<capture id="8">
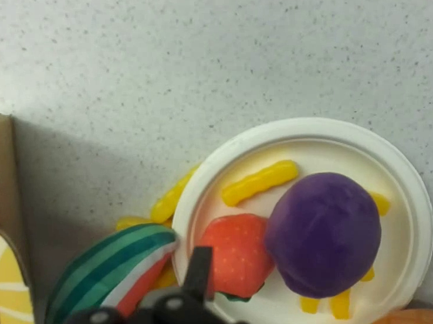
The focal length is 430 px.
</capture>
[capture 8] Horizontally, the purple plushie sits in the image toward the right.
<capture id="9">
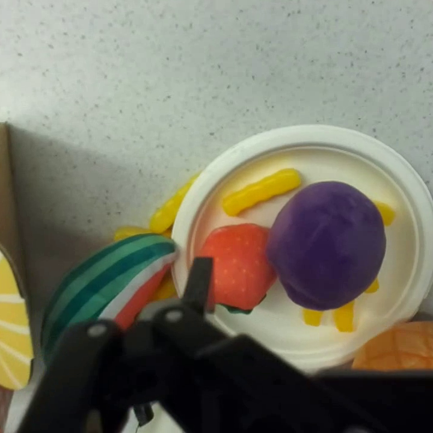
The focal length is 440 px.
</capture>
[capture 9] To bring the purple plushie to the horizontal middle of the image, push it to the left.
